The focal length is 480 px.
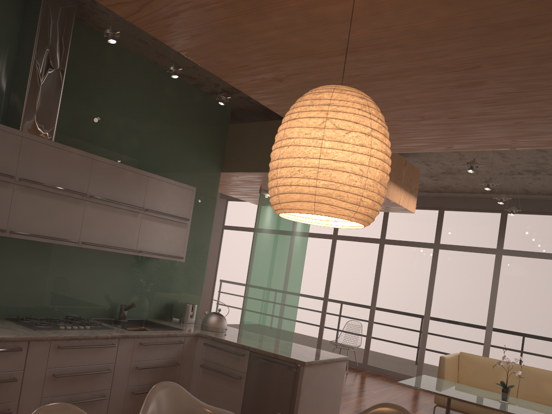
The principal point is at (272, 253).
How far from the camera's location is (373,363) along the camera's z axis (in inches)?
346

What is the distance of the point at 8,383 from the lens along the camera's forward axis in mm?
3103

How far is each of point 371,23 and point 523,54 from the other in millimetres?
770

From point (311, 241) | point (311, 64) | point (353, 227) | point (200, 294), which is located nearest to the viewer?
point (353, 227)

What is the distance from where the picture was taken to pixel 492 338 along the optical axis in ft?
25.2

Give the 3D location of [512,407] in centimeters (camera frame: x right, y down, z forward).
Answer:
(244, 157, 484)

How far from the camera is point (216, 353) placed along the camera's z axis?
4.32m

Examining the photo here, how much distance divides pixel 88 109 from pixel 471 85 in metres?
3.09

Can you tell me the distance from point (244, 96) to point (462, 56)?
3.10 meters

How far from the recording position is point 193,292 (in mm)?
5361

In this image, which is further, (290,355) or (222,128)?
(222,128)

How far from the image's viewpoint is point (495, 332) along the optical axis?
7.66 m

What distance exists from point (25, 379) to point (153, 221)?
171 cm

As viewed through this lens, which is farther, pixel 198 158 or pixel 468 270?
pixel 468 270

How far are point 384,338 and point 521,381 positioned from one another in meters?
2.75

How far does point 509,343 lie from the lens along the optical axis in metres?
7.53

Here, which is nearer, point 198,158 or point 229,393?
point 229,393

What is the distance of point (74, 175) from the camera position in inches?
145

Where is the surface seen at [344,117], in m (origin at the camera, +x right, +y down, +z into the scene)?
(0.22, -0.42, 1.46)

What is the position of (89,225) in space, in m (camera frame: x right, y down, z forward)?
(-1.47, -0.22, 3.82)

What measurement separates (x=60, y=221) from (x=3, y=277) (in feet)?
2.12

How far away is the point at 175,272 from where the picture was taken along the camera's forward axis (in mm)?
5114

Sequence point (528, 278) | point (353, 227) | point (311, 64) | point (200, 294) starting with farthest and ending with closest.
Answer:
point (528, 278) > point (200, 294) > point (311, 64) > point (353, 227)
